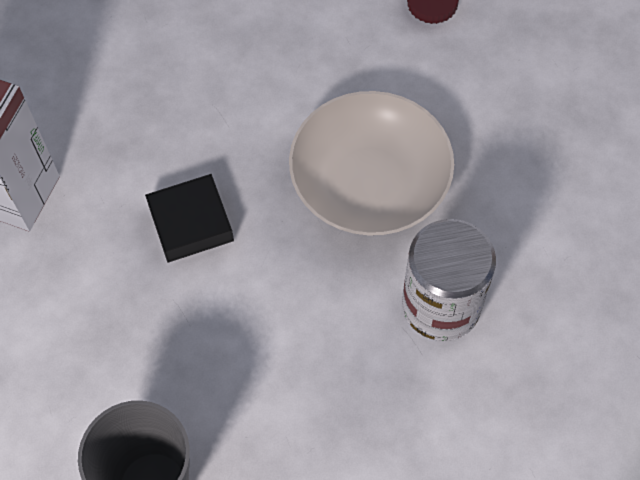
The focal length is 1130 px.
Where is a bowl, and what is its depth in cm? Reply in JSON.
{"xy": [371, 163], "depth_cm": 111.8}
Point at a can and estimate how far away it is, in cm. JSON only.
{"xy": [447, 279], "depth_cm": 94.9}
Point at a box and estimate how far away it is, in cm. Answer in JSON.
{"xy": [189, 218], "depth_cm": 107.0}
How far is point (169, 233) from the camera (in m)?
1.063
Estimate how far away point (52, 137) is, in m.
1.139
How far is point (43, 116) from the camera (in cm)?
114.9
